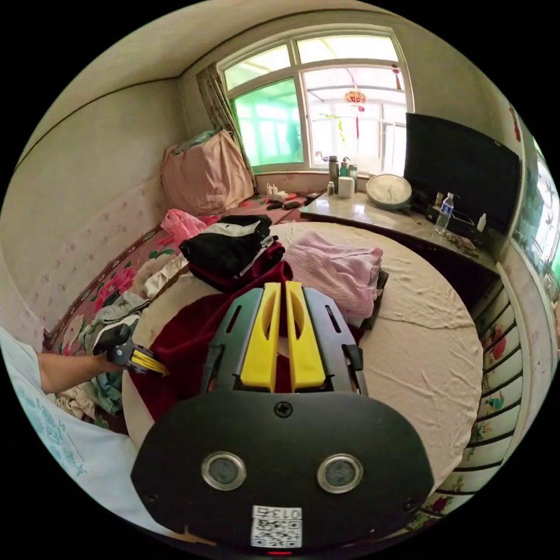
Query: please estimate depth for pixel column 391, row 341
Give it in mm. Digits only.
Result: 403
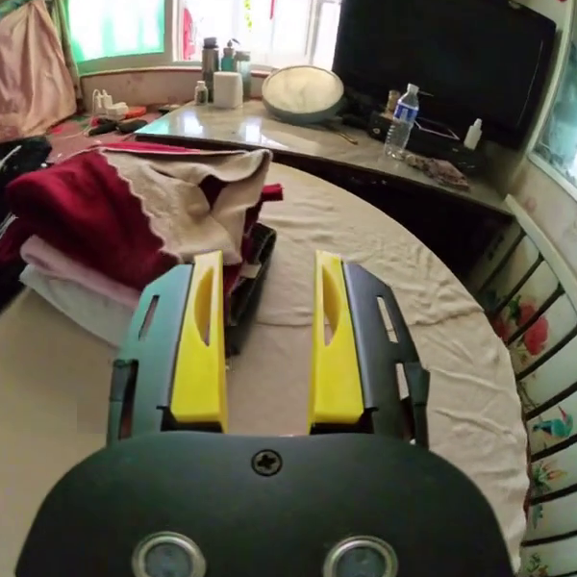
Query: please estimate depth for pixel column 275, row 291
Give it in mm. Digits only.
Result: 434
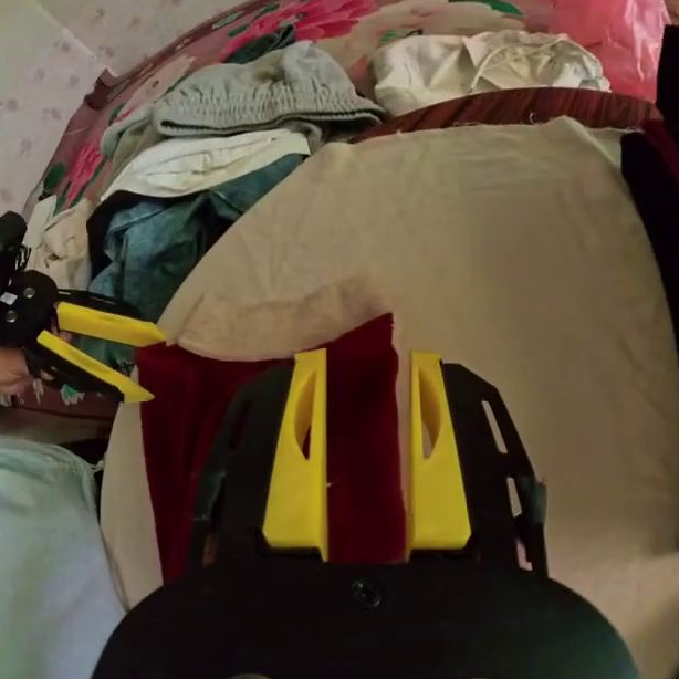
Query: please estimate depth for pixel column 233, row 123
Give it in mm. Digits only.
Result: 373
